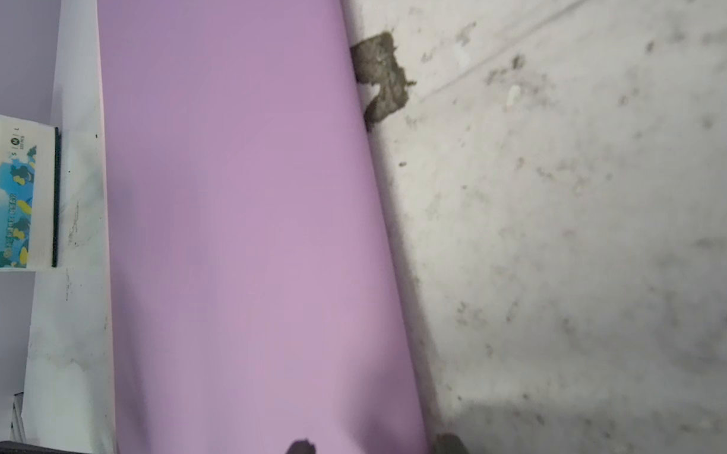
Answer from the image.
Measured from the camera, the small brown scrap seen at (379,69) is 114 mm away.
From the lens, the tissue pack seen at (8,194) is about 389 mm away.
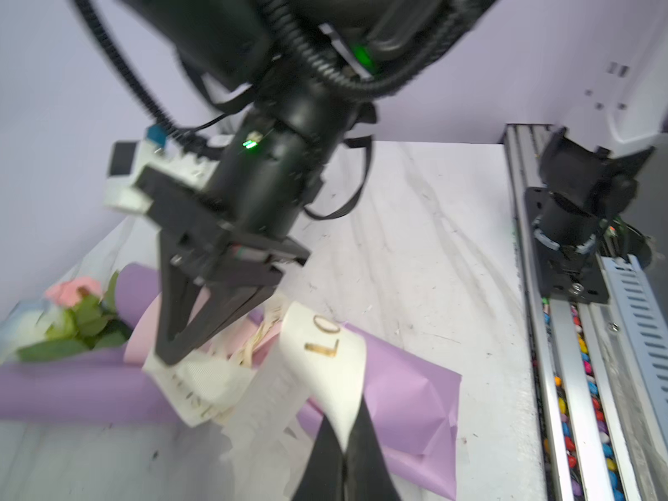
Measured from the camera, pixel (39,208) is 479 mm away.
From the lens, pixel (550,212) is about 352 mm away.
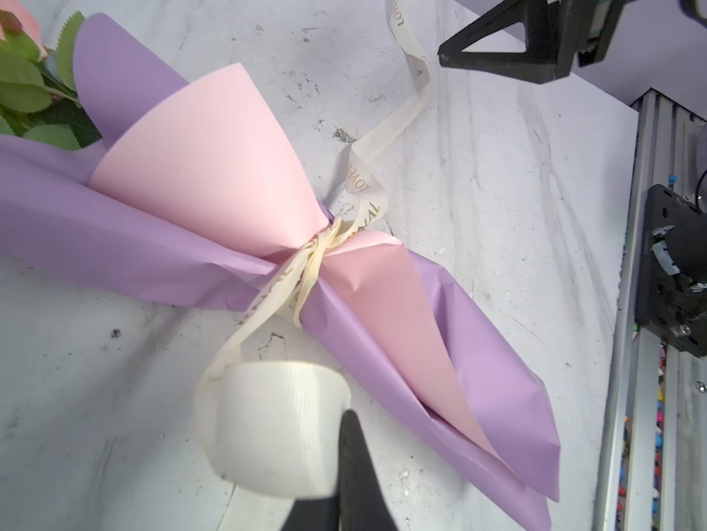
Measured from the camera, the cream ribbon seen at (388,129) is 332 mm away.
From the lens, the knot seen at (320,248) is about 165 mm away.
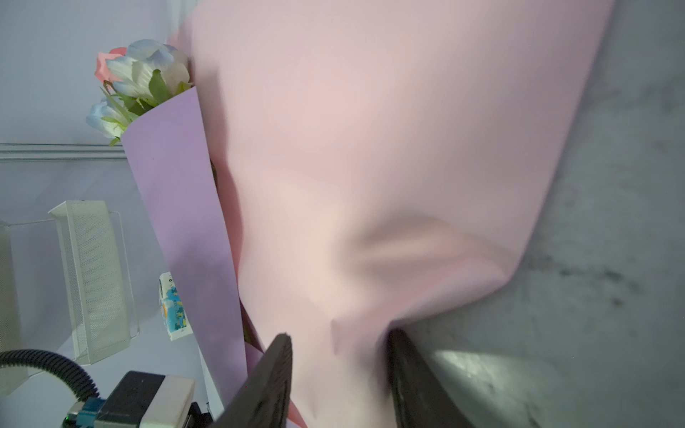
Measured from the camera, the bulged pink paper seen at (370,167) is 80 mm away.
From the lens, pixel (52,232) is about 581 mm away.
